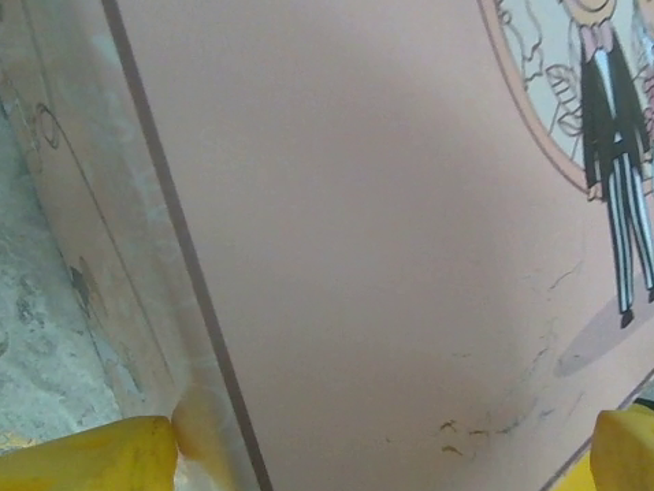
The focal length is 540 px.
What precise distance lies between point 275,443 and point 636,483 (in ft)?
0.177

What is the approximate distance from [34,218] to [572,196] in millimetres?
118

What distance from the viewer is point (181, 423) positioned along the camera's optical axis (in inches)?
3.51

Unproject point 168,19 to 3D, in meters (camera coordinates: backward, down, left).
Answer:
(-0.065, -0.027, 0.019)

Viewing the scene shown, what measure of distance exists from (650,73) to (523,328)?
0.240 ft

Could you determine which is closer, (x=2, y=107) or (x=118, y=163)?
(x=118, y=163)

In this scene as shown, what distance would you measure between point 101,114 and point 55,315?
7.7 centimetres

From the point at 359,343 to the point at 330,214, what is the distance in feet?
0.065

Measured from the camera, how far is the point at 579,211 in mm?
109

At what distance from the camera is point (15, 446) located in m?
0.124

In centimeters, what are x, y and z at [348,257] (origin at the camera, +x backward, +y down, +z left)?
(-7.9, 0.2, -0.3)

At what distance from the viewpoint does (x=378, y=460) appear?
0.082m

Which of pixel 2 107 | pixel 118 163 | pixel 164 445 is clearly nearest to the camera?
pixel 118 163

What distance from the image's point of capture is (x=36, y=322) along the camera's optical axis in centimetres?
12.5

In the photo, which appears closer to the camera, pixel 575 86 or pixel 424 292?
pixel 424 292

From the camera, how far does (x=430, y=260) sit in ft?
0.287

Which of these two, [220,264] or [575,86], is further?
[575,86]

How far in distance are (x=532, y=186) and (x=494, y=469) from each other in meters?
0.054

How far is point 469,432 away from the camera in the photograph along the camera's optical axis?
9.3cm

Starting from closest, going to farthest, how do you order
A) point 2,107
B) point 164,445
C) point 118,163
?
1. point 118,163
2. point 164,445
3. point 2,107

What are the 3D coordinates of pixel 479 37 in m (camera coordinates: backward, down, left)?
(-0.092, -0.037, -0.027)

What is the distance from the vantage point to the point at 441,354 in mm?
89

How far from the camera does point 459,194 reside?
9.1 cm
